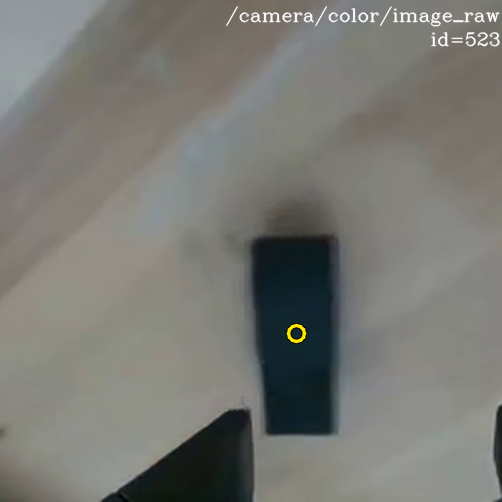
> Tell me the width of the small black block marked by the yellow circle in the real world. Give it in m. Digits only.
0.021
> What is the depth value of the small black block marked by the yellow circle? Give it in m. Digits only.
0.161
